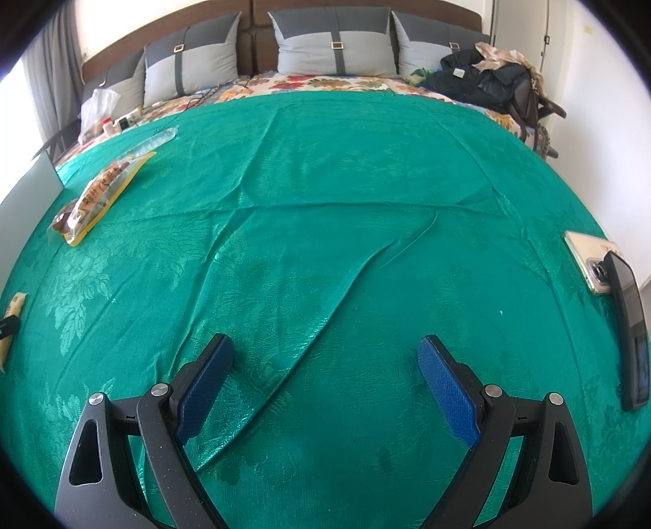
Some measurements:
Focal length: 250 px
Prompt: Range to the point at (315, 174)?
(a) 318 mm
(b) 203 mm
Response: b

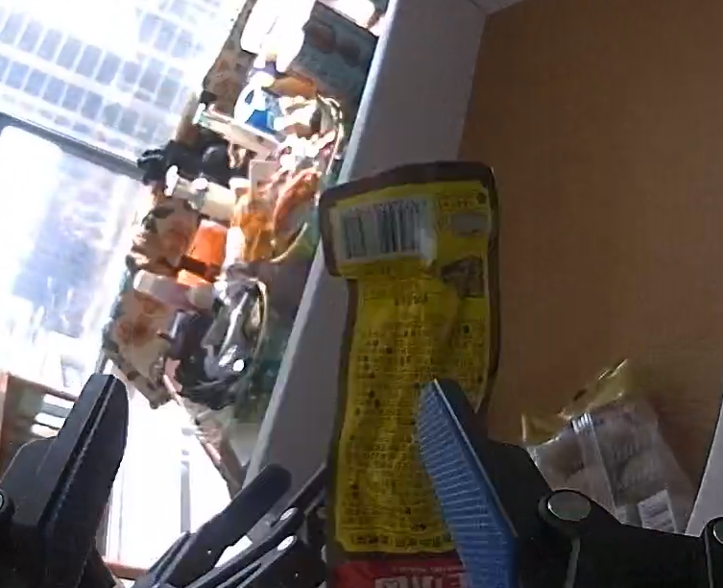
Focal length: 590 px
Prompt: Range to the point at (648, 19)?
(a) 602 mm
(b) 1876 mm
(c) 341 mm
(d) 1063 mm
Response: c

